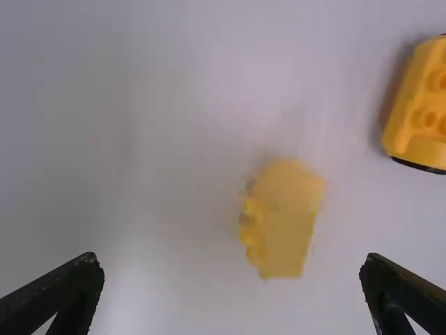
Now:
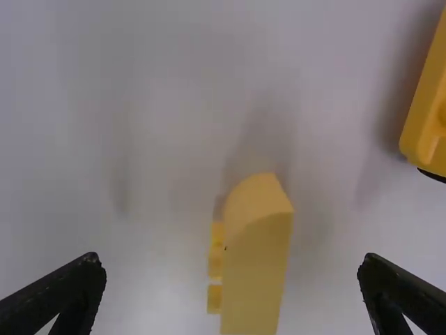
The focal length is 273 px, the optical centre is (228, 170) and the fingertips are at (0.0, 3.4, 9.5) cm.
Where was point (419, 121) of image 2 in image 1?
[398, 124]
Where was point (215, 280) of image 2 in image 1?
[251, 243]
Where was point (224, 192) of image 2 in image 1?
[253, 176]
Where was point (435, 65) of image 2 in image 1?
[409, 85]
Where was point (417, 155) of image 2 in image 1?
[394, 148]
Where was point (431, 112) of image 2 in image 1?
[405, 117]
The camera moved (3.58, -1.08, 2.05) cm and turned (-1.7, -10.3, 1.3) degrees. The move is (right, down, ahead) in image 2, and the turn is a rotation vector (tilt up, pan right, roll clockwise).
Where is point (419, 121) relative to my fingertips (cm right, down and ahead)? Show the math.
In image 1: (398, 124)
Lens distortion: small
With the camera's turn undone = (398, 124) rotated by (1.7, 10.3, -1.3) degrees = (476, 103)
Parallax in x = 476 - 419 = 57 px
Pixels from centre = 476 - 228 = 248 px
Depth = (focal length × move right - pixels from centre × move ahead) / parallax = (273 × 3.58 - 248 × 2.05) / 57 = (977.34 - 508.4) / 57 = 468.94 / 57 = 8.2 cm
Right of the camera = (x - centre x) × depth / focal length = (419 - 228) × 8.2 / 273 = 5.7 cm
Down from the camera = (y - centre y) × depth / focal length = (121 - 170) × 8.2 / 273 = -1.5 cm
Offset = (right, down, depth) - fingertips = (5.7, -1.5, 8.2) - (0.0, 3.4, 9.5) = (5.7, -4.9, -1.3) cm
Between the fingers? no
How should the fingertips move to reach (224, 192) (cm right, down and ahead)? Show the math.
In image 1: (253, 176)
Lens distortion: small
With the camera's turn undone = (253, 176) rotated by (1.7, 10.3, -1.3) degrees = (304, 167)
Parallax in x = 304 - 224 = 80 px
Pixels from centre = 304 - 228 = 76 px
Depth = (focal length × move right - pixels from centre × move ahead) / parallax = (273 × 3.58 - 76 × 2.05) / 80 = (977.34 - 155.8) / 80 = 821.54 / 80 = 10.3 cm
Right of the camera = (x - centre x) × depth / focal length = (224 - 228) × 10.3 / 273 = -0.2 cm
Down from the camera = (y - centre y) × depth / focal length = (192 - 170) × 10.3 / 273 = 0.8 cm
Offset = (right, down, depth) - fingertips = (-0.2, 0.8, 10.3) - (0.0, 3.4, 9.5) = (-0.2, -2.6, 0.8) cm
Between the fingers? no
